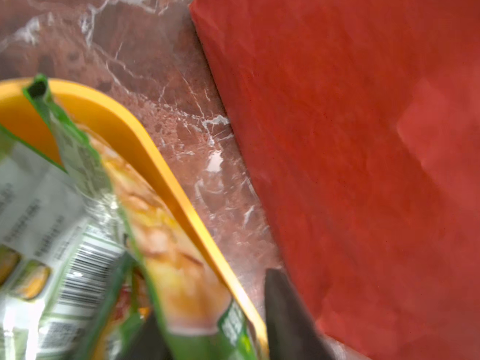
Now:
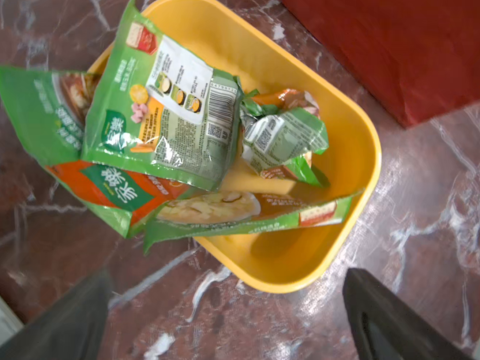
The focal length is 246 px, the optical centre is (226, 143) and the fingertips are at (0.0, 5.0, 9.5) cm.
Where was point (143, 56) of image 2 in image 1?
out of view
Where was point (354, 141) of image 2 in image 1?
out of view
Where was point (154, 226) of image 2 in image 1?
out of view
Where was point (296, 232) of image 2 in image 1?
out of view
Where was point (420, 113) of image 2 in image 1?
[332, 332]
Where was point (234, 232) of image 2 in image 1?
out of view
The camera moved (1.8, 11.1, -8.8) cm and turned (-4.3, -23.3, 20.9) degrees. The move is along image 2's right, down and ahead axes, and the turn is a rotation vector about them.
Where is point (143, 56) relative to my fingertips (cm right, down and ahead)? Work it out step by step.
In image 1: out of view, so can't triangulate
Depth by eye: about 21.1 cm
Right of the camera: about -7.1 cm
Down from the camera: about -7.0 cm
Offset = (right, down, depth) - fingertips = (-7.1, -7.0, 21.1) - (0.0, 5.0, 9.5) = (-7.1, -12.0, 11.6) cm
Between the fingers? no
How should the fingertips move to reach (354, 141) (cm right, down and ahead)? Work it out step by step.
In image 1: out of view, so can't triangulate
Depth by eye: about 22.8 cm
Right of the camera = (x - centre x) * depth / focal length = (354 - 226) * 22.8 / 246 = 11.9 cm
Down from the camera = (y - centre y) * depth / focal length = (141 - 143) * 22.8 / 246 = -0.2 cm
Offset = (right, down, depth) - fingertips = (11.9, -0.2, 22.8) - (0.0, 5.0, 9.5) = (11.9, -5.2, 13.3) cm
Between the fingers? no
